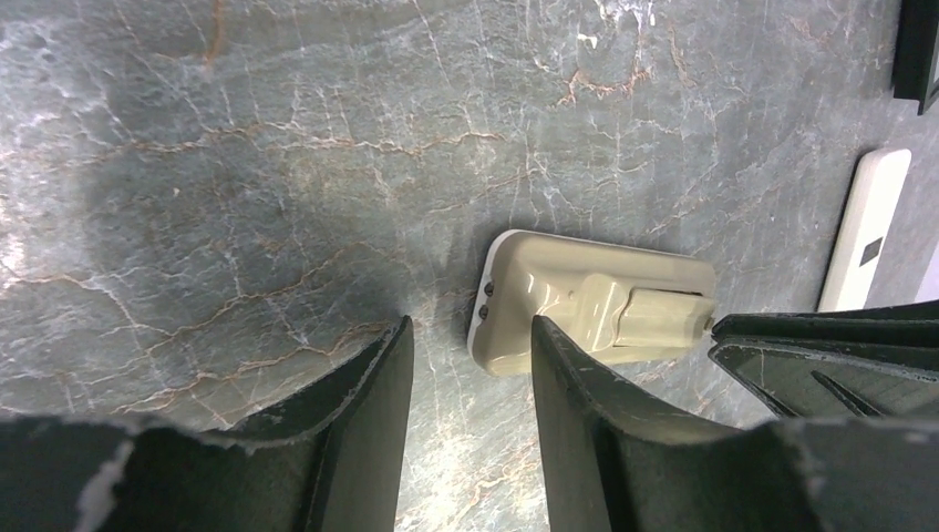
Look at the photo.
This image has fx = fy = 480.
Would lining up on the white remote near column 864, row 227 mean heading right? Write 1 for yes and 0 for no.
1

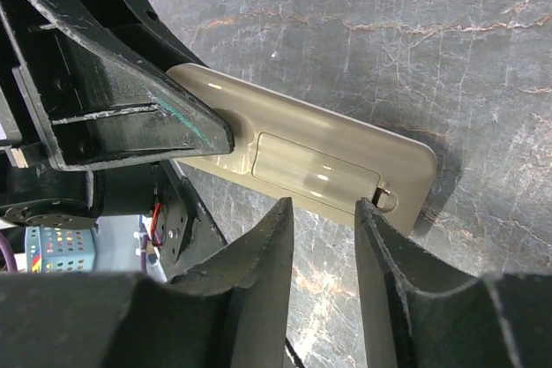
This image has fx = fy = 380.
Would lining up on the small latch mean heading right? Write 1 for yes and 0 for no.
1

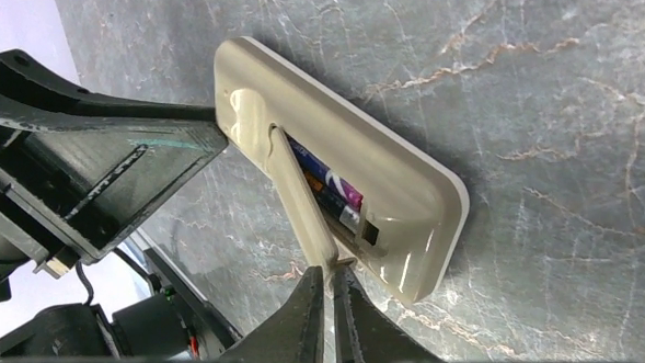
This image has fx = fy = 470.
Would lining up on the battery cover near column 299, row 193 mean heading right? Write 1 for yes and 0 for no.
0

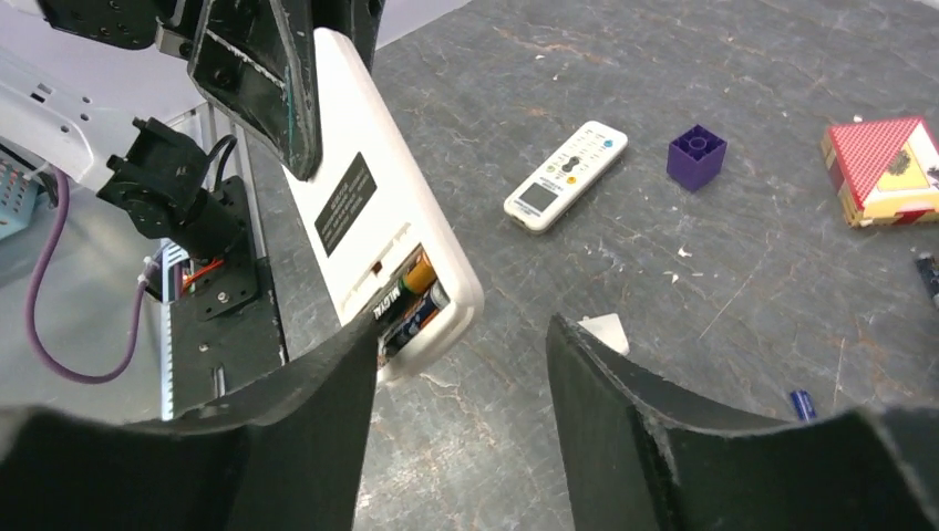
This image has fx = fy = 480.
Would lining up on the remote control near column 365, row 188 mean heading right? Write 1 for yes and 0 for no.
0

